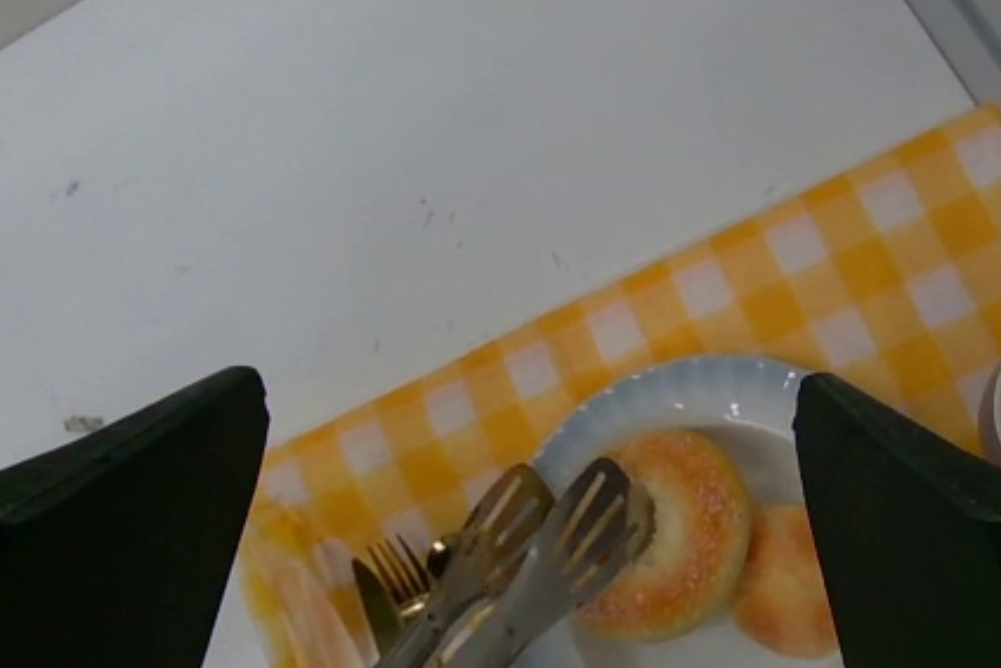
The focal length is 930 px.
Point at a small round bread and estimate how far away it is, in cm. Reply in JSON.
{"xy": [674, 586], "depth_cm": 38.7}
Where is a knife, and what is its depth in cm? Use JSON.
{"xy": [376, 593], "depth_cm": 48.3}
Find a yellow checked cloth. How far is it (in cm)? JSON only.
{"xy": [895, 279], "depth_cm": 45.2}
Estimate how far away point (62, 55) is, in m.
0.673
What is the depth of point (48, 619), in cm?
9.1
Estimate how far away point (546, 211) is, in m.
0.529
